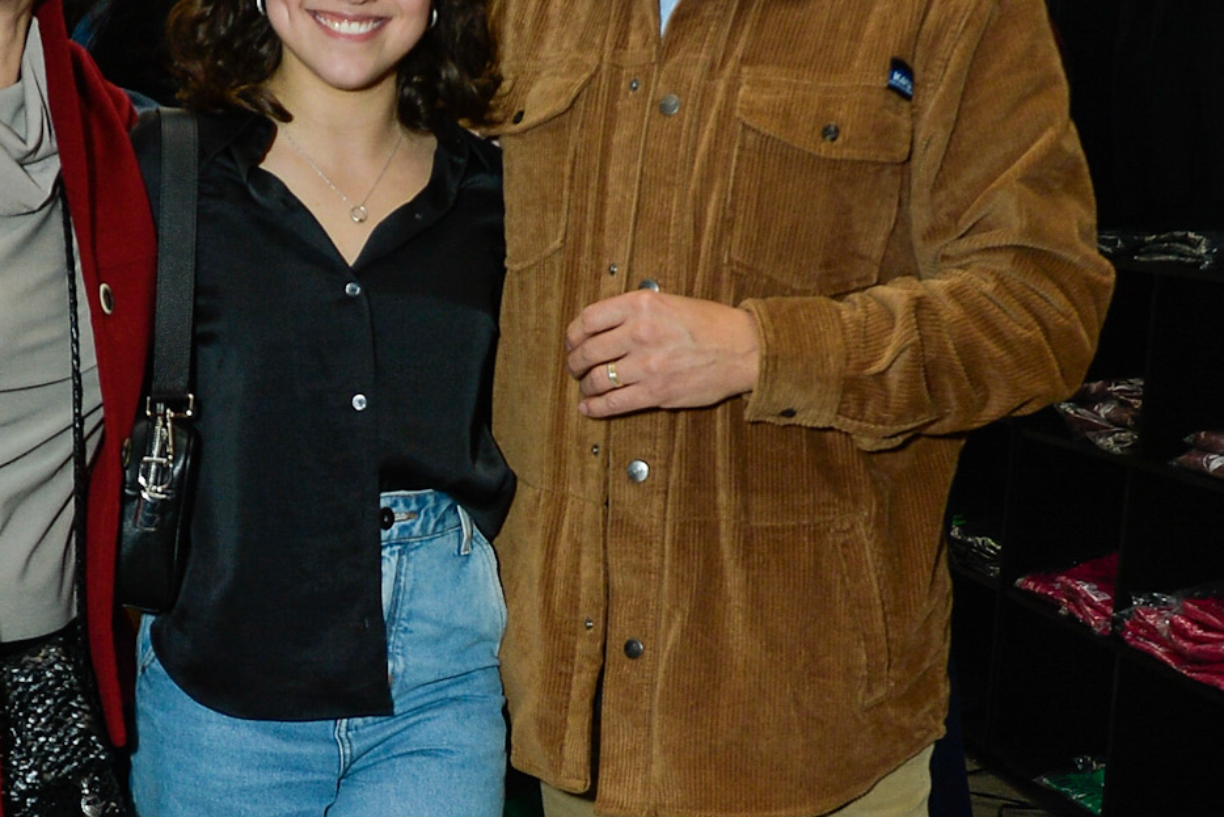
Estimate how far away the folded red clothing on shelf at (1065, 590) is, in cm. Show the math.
Edge pixels: (1015, 583), (1115, 583)
Physical span: about 23.8 cm
Span in the image = 1115 - 1015 = 100 px
Focal length: about 2010 px
Depth = focal length * physical span / span in the image = 2010 * 23.8 / 100 = 478.4 cm
